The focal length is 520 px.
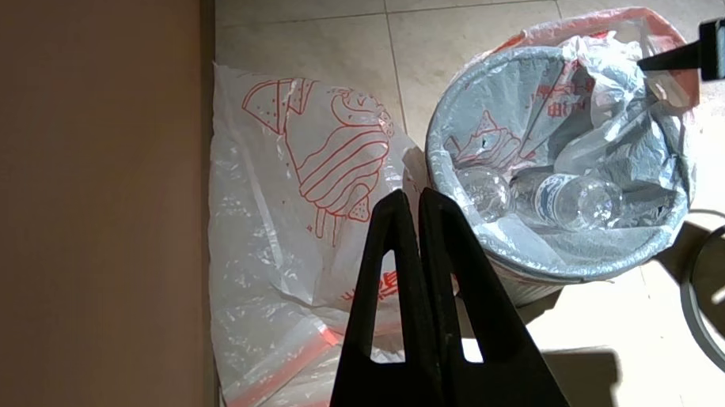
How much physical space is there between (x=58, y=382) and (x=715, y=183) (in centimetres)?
89.4

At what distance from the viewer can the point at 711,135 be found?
2.731 ft

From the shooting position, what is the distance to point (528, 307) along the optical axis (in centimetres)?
73.4

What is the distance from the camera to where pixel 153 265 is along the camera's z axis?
444 millimetres

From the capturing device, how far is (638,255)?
44.0cm

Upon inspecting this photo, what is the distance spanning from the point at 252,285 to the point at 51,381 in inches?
13.85

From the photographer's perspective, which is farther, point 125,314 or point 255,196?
point 255,196

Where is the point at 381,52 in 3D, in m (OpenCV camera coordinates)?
(0.034, -0.261, 0.908)

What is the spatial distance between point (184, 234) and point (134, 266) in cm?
15.3

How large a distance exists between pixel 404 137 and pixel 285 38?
40.0 centimetres

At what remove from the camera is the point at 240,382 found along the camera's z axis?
0.580 m

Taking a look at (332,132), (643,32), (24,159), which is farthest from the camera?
(332,132)

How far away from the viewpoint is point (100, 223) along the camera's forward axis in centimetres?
35.0

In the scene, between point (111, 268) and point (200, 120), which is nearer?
point (111, 268)

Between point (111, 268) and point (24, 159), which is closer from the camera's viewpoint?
point (24, 159)

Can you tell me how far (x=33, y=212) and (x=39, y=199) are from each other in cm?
1.2

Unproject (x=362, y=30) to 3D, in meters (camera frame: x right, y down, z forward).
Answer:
(0.000, -0.305, 0.927)

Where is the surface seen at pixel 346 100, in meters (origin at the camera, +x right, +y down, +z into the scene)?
(-0.019, -0.124, 0.634)

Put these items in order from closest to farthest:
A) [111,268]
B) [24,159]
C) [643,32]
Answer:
1. [24,159]
2. [111,268]
3. [643,32]

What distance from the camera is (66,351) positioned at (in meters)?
0.282

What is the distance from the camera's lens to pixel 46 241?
0.279 meters

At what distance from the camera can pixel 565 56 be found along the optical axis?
20.65 inches

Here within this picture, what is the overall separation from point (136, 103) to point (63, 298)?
0.737 feet
